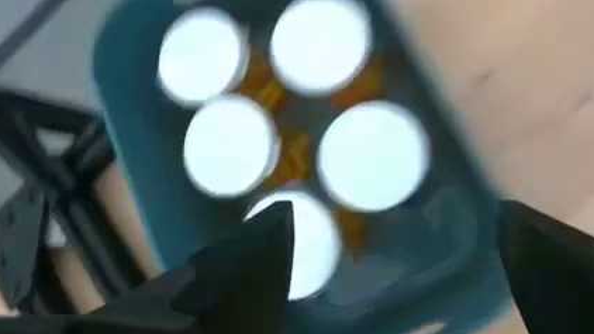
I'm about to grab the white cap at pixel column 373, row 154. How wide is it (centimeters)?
4.6

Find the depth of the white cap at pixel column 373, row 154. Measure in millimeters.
184

